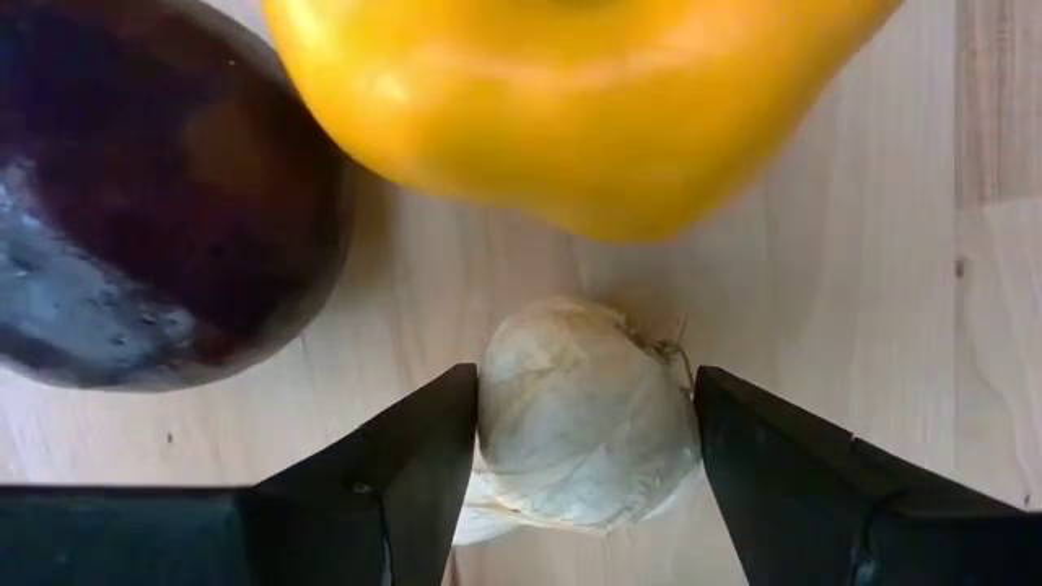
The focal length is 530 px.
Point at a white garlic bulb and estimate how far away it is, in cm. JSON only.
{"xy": [588, 433], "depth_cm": 9.2}
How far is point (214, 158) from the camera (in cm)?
7.1
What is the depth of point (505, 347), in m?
0.10
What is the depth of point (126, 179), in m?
0.07
